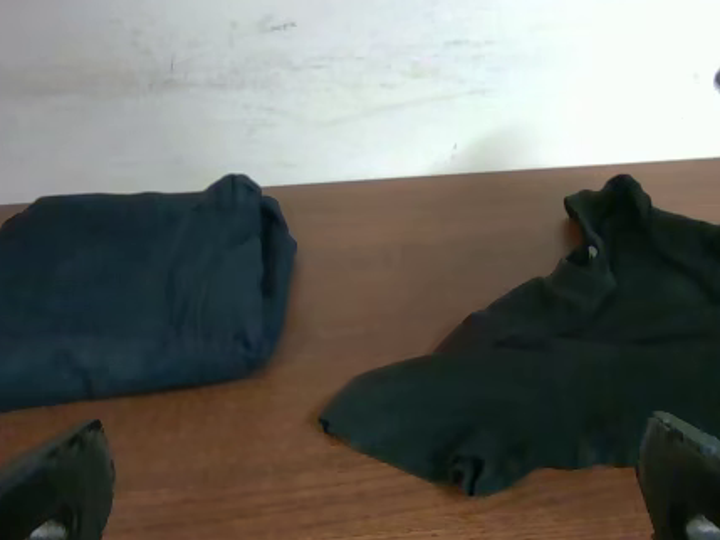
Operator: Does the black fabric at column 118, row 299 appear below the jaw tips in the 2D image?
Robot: No.
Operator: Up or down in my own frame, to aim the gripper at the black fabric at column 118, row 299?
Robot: It's down in the gripper's frame.
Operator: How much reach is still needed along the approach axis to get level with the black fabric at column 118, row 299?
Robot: About 246 millimeters along the axis.
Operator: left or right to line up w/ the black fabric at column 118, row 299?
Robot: Left, judging by the image.
